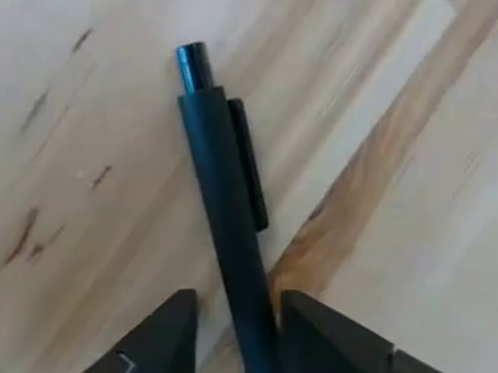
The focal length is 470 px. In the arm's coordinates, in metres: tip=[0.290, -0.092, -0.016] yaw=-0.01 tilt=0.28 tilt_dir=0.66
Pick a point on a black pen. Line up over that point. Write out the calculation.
Black pen: at (228, 229)
Going straight down, the gripper lands at: (244, 314)
Gap right in the picture: about -0.006 m
Gap up in the picture: about 0.022 m
Picture right, in the arm's axes = (cos(yaw), sin(yaw)) = (cos(-0.01), sin(-0.01)) = (1.000, -0.010)
Picture up, in the arm's axes = (-sin(yaw), cos(yaw)) = (0.010, 1.000)
Move = gap right * picture right + gap up * picture up = -0.006 * (1.000, -0.010) + 0.022 * (0.010, 1.000) = (-0.006, 0.022) m
Goal = tip + move = (0.290, -0.092) + (-0.006, 0.022) = (0.284, -0.070) m
Distance to move = sqrt((-0.006)^2 + 0.022^2) = 0.023 m
Lined up before the move (within 0.02 m)? 0.023 >= 0.02, so no
